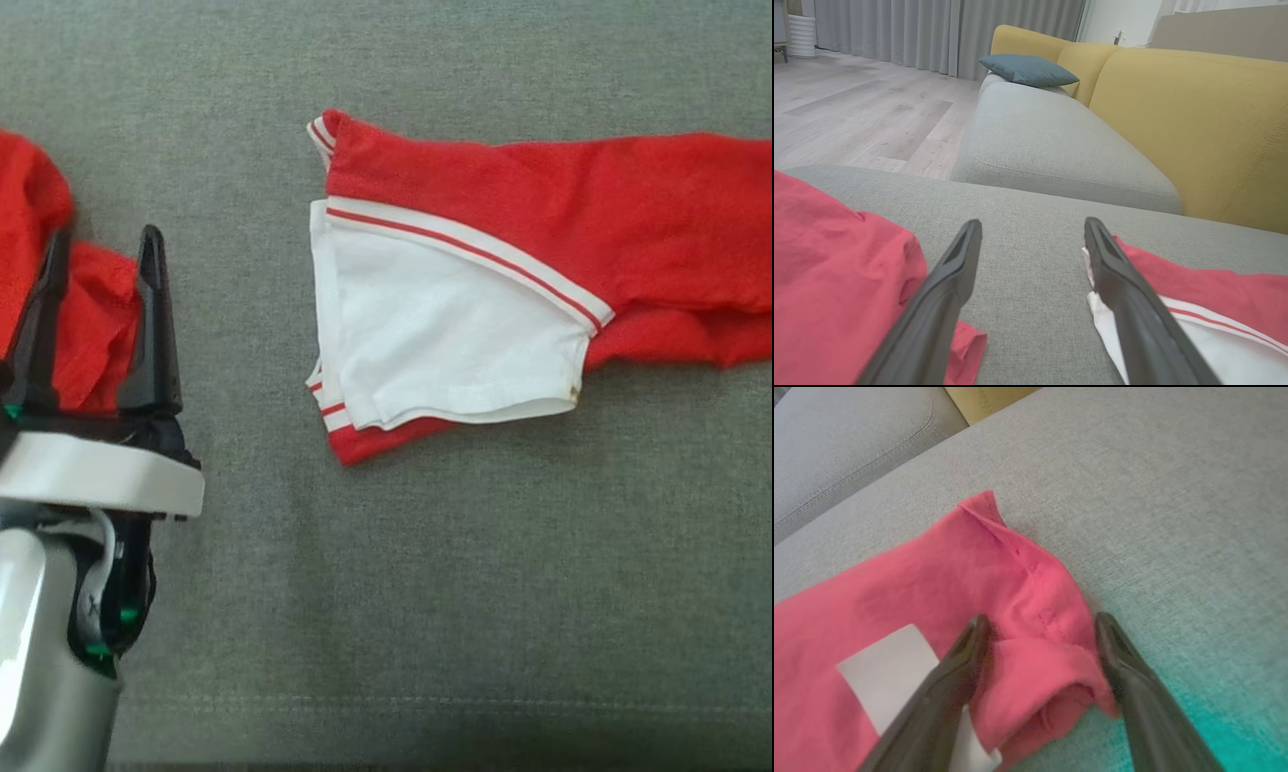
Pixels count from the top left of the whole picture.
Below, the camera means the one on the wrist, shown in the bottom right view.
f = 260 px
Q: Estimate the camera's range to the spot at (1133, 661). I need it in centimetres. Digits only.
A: 7.7
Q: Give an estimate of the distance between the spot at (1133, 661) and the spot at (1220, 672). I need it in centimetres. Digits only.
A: 2.8
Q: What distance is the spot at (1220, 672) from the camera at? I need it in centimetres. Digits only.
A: 7.7
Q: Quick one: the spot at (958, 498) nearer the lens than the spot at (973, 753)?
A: No
